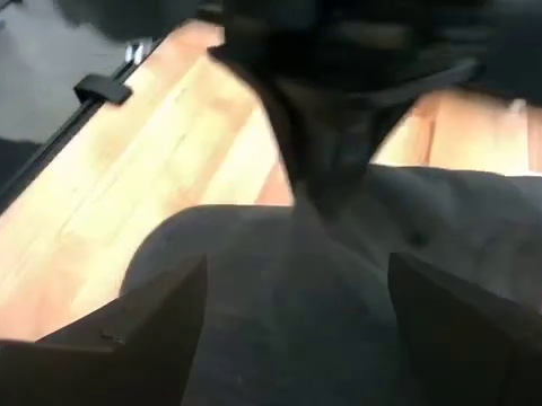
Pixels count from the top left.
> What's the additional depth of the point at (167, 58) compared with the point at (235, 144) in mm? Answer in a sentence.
The point at (167, 58) is 75mm farther back.
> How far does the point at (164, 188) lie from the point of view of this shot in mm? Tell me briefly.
328mm.
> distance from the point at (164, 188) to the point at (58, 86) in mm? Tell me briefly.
Looks like 199mm.
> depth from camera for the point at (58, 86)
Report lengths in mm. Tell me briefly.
Looks like 403mm.
